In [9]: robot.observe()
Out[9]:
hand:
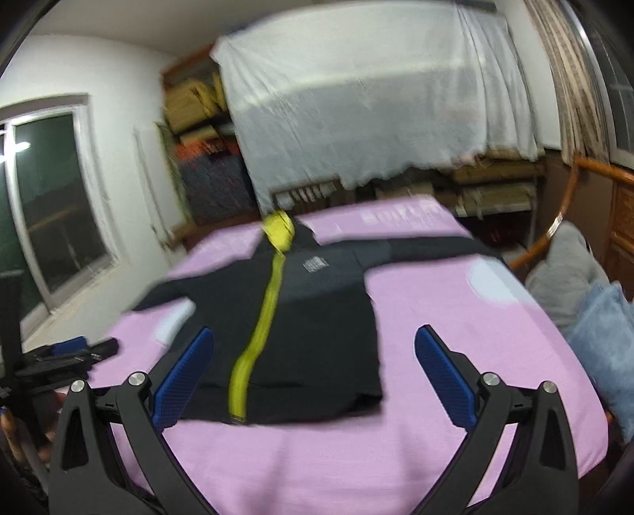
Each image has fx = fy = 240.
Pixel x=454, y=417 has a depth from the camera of 6.4 cm.
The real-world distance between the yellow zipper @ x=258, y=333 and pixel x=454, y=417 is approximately 33.0 cm.
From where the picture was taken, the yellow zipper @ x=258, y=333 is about 35.8 cm away.
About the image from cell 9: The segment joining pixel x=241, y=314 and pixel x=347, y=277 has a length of 20.2 cm.
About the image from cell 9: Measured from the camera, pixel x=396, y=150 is 116.7 cm away.
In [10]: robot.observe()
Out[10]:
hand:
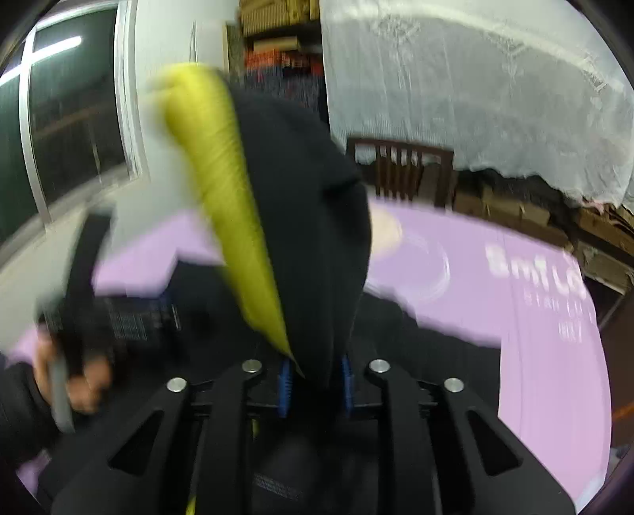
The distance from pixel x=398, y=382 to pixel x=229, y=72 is 156.4 cm.
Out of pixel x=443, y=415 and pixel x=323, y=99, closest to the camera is pixel x=443, y=415.
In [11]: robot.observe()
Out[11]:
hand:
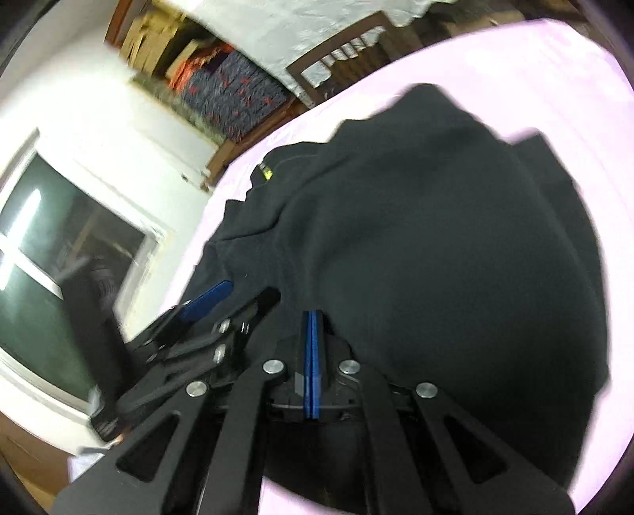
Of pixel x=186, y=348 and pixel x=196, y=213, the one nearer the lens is pixel x=186, y=348.
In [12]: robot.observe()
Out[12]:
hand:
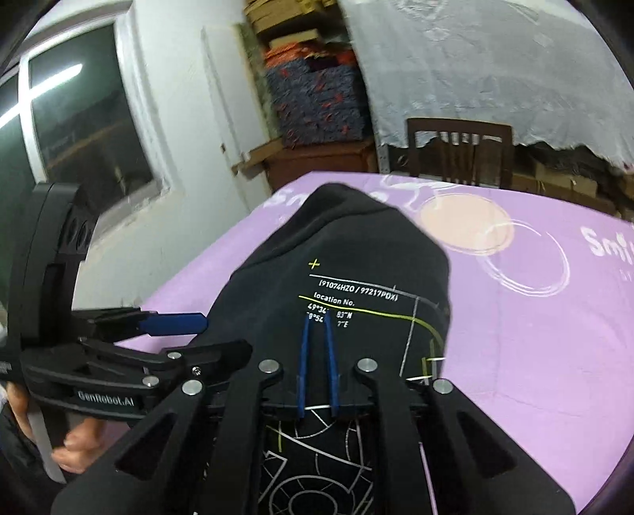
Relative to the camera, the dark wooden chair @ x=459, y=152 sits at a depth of 63.9 cm.
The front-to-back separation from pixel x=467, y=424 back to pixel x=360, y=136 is 101.9 cm.
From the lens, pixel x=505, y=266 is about 21.2 cm away.
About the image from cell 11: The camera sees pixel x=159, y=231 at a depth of 111.6 cm.
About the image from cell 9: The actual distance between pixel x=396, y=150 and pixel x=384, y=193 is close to 26.8 cm.
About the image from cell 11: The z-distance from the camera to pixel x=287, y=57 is 66.9 cm.
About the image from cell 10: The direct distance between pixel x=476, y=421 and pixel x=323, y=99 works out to 127.6 cm.
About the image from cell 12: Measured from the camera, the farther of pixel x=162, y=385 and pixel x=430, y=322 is pixel x=430, y=322.
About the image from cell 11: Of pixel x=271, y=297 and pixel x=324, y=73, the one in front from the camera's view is pixel x=271, y=297.
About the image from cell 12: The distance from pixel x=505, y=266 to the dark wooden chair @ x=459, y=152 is 61.3 cm.
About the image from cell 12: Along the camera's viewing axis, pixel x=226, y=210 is 120.4 cm out.
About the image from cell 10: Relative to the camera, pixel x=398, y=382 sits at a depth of 6.7 cm.
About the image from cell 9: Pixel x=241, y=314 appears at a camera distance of 41.5 cm.
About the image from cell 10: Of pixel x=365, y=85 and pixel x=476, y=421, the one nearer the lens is pixel x=476, y=421.
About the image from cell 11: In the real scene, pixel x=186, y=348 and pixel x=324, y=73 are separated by 94.7 cm, point to point.
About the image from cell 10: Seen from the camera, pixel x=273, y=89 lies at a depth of 109.5 cm.
